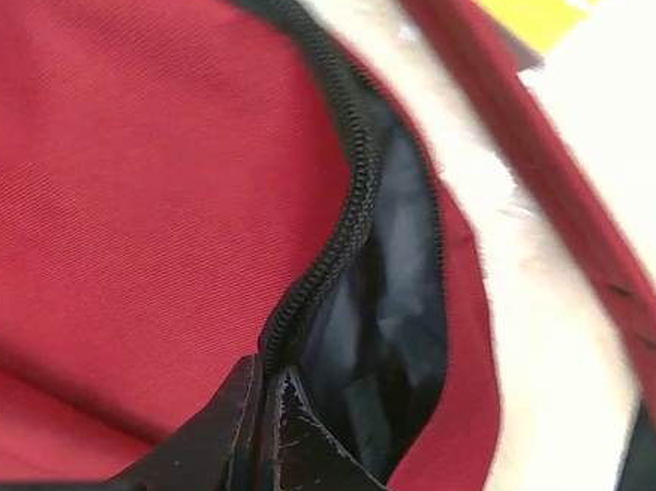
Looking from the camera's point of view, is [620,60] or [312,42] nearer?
[312,42]

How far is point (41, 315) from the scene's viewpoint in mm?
216

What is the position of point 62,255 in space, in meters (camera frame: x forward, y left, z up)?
(0.212, 0.099, -0.004)

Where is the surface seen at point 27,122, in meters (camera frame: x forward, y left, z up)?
(0.202, 0.106, 0.044)

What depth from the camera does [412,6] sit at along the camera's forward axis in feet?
0.701

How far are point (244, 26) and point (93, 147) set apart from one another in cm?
6.8

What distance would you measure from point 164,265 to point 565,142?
0.155 metres

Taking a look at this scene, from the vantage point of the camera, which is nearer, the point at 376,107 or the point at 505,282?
the point at 376,107

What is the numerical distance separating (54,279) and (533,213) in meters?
0.183

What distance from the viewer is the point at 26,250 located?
0.212 m

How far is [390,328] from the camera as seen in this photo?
0.195 m

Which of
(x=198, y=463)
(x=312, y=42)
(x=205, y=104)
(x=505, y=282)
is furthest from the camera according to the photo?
(x=505, y=282)

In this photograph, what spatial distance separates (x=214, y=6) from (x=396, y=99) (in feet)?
0.230

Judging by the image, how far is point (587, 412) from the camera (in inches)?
9.39

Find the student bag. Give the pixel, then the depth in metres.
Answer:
(36, 180), 0.207 metres

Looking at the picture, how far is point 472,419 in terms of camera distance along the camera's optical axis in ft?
0.703

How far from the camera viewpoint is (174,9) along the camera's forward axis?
19.1 cm

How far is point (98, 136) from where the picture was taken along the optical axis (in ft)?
0.666
